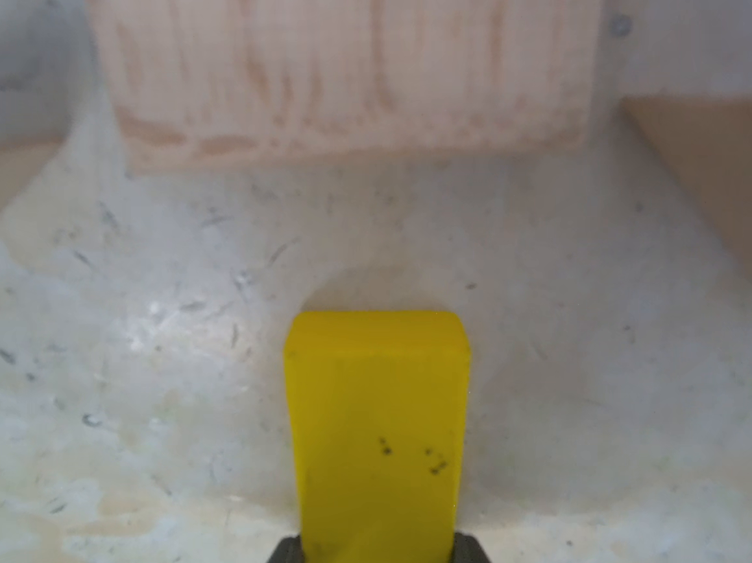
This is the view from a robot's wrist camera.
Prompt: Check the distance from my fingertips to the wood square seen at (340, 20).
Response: 9.1 centimetres

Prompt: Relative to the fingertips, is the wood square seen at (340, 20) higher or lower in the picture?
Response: higher

